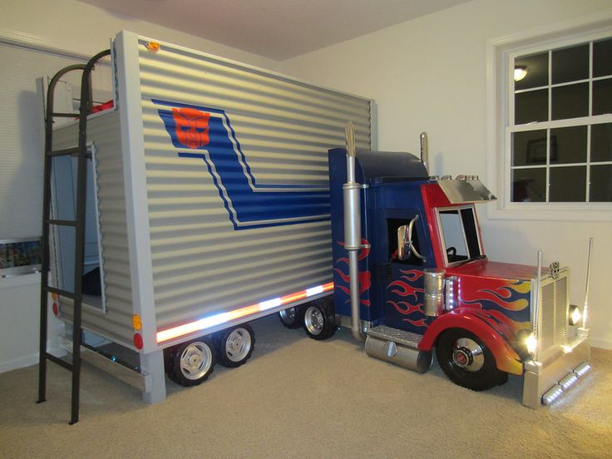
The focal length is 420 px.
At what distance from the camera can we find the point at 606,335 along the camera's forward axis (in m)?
3.79

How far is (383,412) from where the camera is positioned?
9.27 ft

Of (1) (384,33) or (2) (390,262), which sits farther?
(1) (384,33)

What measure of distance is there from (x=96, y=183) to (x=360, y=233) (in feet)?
7.04

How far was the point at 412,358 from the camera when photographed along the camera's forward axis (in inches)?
132

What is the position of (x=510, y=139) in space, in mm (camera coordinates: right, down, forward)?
(2078, -914, 4289)

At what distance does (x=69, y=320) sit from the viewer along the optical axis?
12.4 ft

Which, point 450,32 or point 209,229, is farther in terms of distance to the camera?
point 450,32

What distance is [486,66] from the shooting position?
420cm

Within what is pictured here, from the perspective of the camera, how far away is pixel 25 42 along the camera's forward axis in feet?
12.3

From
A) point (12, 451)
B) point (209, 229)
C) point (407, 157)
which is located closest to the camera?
point (12, 451)

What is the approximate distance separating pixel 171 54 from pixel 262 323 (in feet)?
9.74

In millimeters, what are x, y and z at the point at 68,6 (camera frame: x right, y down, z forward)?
(-2290, -2154, 4082)

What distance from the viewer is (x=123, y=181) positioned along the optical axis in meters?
2.87

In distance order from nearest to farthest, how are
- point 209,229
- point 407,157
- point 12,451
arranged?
point 12,451 → point 209,229 → point 407,157

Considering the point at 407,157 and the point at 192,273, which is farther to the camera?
the point at 407,157

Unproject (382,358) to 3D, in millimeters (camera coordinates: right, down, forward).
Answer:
(648, 1100, 3602)

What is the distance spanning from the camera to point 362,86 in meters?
5.26

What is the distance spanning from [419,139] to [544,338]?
2.60 metres

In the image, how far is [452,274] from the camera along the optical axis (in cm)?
324

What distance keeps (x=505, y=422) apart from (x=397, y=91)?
11.9 feet

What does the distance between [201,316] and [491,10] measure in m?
3.94

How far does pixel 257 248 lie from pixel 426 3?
3.05 meters
